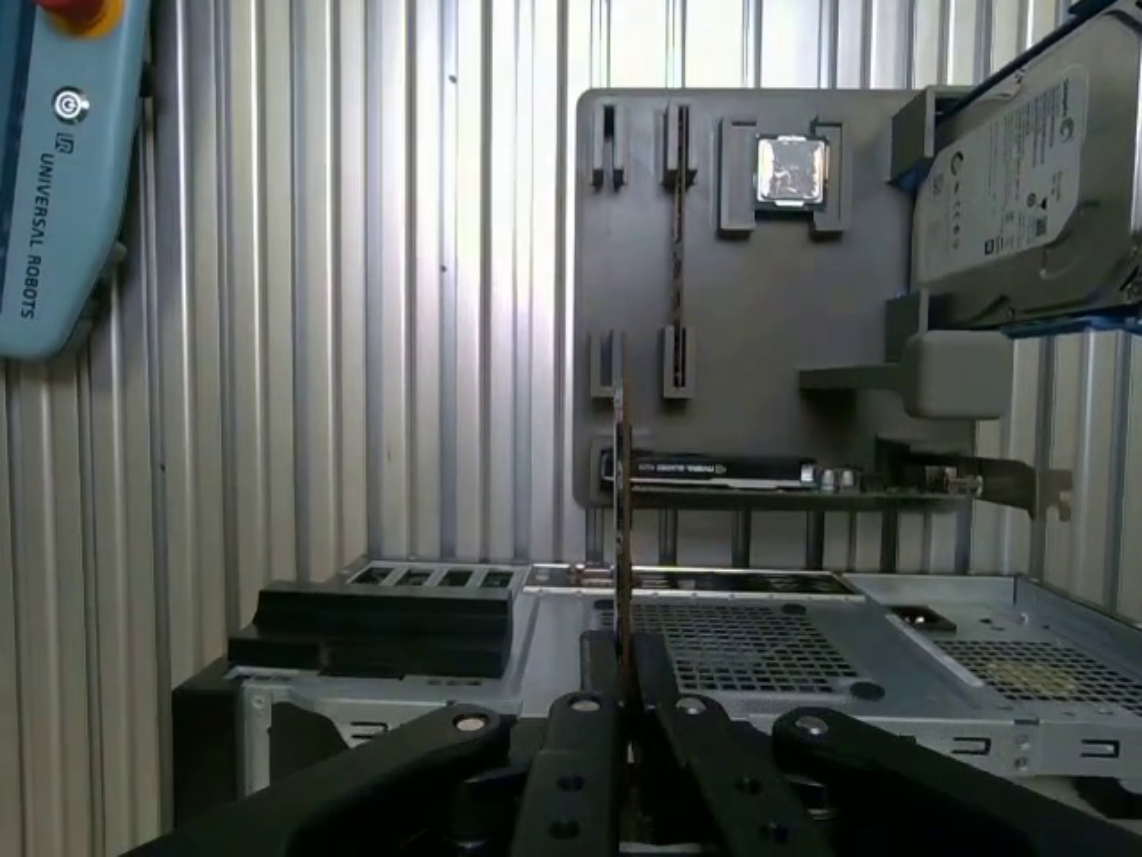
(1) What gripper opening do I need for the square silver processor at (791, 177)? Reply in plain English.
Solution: Best guess: 3.4 cm.
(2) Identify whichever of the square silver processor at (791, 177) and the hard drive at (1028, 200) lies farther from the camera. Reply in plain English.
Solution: The square silver processor is the more distant one.
